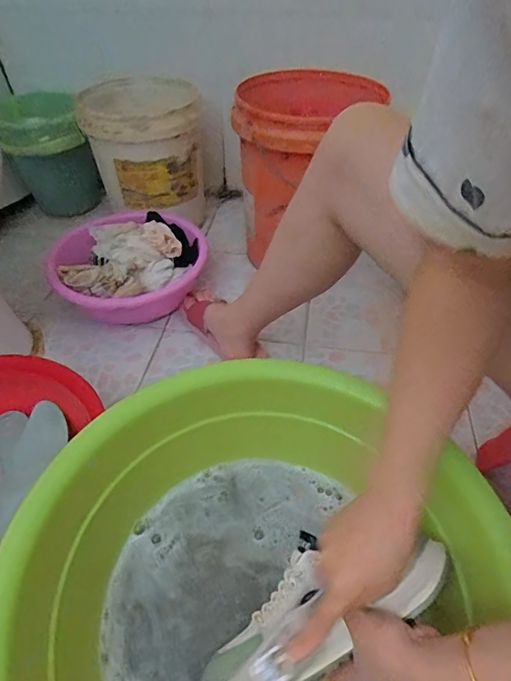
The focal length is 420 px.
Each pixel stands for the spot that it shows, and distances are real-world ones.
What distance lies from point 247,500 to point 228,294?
50.0cm

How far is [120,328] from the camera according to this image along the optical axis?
2.862 feet

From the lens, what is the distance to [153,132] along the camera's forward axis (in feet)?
2.966

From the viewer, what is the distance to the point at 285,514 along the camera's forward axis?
57.5 centimetres

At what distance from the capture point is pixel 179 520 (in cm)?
56.5

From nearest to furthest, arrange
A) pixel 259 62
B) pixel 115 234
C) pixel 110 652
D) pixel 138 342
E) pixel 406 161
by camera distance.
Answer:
pixel 406 161
pixel 110 652
pixel 138 342
pixel 115 234
pixel 259 62

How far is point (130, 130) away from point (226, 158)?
383 mm

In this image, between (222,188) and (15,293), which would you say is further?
(222,188)

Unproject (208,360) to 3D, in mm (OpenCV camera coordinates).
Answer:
(-95, 40, 841)

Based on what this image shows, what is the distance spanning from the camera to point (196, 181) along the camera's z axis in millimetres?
1069

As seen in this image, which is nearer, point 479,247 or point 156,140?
point 479,247

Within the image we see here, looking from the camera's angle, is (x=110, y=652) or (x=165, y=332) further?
(x=165, y=332)

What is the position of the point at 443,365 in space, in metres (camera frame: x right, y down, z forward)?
(0.162, 0.022, 0.363)

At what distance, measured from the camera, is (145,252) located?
881 millimetres

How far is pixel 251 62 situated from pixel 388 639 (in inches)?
50.49

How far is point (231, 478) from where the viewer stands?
60.8 cm

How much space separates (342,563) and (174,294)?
640 mm

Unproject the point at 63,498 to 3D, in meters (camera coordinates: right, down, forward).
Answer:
(-0.208, 0.171, 0.455)

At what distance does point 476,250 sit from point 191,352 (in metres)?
0.613

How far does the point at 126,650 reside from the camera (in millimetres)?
460

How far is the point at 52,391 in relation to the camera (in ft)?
2.127

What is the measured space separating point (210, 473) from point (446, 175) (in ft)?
1.594

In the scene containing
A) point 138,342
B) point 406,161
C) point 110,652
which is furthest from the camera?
point 138,342
